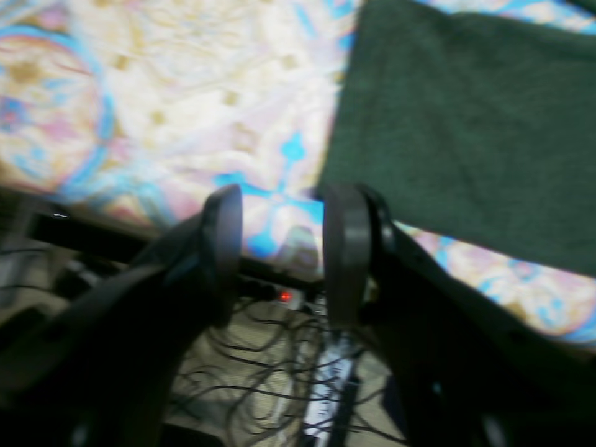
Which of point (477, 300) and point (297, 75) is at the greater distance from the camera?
Point (297, 75).
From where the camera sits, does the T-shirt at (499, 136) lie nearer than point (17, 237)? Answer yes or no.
Yes.
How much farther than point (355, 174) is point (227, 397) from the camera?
0.665 m.
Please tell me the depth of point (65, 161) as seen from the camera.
0.149 m.
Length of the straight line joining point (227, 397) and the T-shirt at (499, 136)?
0.854 m.
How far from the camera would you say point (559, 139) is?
0.169 m.
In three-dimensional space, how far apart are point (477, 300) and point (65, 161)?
0.168 m.
